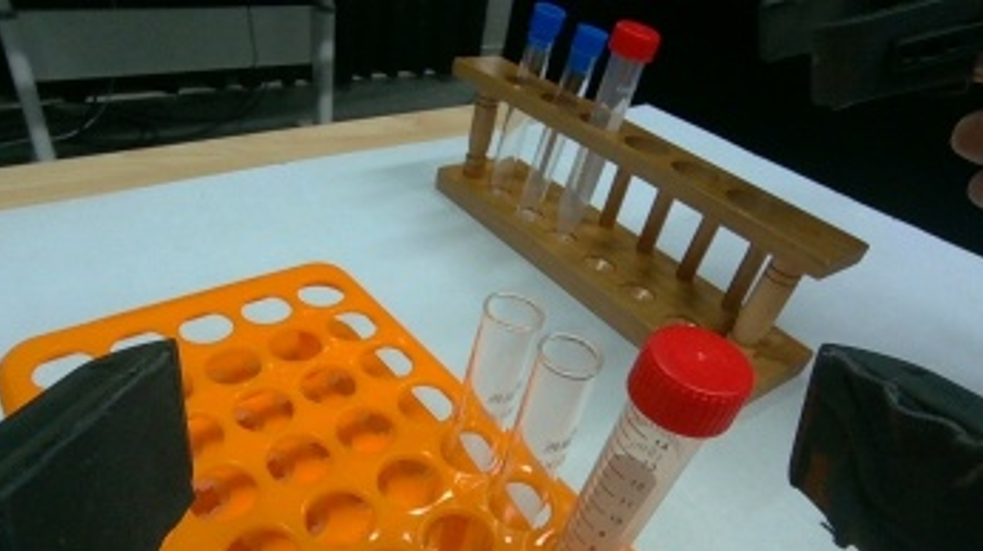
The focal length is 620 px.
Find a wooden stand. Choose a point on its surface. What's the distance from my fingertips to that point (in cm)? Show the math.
Where the fingertips would meet: at (484, 383), depth ≈ 11.4 cm
Wooden stand: at (643, 291), depth ≈ 33.2 cm
Ahead = object depth − fingertip depth = 33.2 − 11.4 = 21.8 cm
Right of the fingertips ≈ 10.4 cm
Down from the fingertips ≈ -3.5 cm
Distance = √(ahead² + right² + down²) = √(21.8² + 10.4² + (-3.5)²) = 24.4 cm
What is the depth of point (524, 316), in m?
0.155
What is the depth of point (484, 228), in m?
0.389
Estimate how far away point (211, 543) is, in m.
0.152
